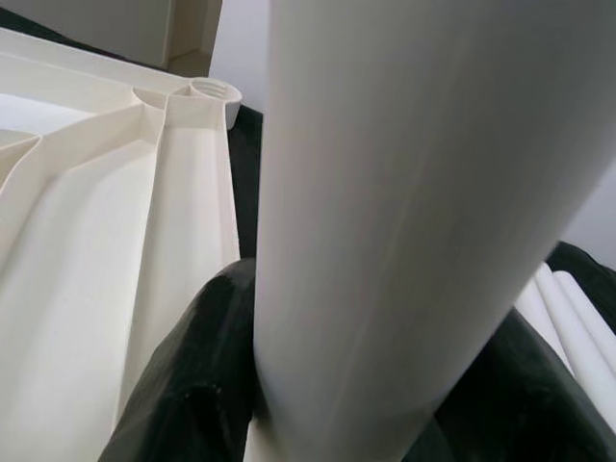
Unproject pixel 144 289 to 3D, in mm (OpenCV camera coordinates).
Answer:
(-71, 29, 170)

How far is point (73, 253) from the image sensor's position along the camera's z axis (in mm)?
183

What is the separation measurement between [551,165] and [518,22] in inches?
0.67

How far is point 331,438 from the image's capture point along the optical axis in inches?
2.41

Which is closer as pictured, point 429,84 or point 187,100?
point 429,84

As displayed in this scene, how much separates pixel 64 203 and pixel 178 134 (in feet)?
0.358

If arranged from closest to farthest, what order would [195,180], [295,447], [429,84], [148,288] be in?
[429,84], [295,447], [148,288], [195,180]

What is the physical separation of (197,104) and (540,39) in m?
0.300

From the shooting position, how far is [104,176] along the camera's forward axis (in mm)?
244

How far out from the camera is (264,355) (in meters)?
0.062

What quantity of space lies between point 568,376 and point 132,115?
0.295 meters

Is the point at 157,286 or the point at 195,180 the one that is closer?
the point at 157,286

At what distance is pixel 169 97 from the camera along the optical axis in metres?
0.293

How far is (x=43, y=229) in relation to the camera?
18.9cm

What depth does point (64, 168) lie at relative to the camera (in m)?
0.234

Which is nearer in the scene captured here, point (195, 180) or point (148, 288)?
point (148, 288)

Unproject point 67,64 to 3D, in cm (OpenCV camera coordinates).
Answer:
(-18.8, -12.4, 30.4)

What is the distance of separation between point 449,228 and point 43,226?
205 millimetres

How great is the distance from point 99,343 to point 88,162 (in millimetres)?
148

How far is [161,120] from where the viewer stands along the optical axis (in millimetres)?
284

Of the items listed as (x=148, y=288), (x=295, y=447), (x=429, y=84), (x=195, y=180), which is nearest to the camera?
(x=429, y=84)

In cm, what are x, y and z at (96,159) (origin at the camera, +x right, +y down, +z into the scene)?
(-14.0, -4.2, 25.7)

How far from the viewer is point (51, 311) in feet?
0.507
